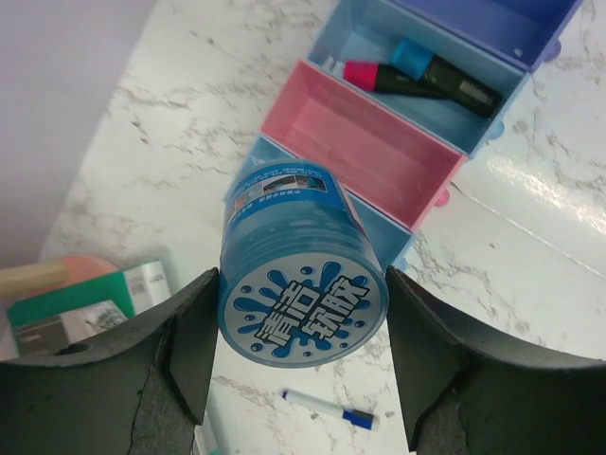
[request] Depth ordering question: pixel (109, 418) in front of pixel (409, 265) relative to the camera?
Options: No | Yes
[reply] Yes
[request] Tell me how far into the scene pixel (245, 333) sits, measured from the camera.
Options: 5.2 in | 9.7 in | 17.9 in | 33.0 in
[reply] 5.2 in
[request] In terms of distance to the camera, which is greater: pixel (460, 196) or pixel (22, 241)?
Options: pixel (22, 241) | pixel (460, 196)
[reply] pixel (22, 241)
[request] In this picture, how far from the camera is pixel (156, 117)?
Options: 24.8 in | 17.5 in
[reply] 17.5 in
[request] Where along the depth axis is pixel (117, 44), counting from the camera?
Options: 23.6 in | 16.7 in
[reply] 16.7 in
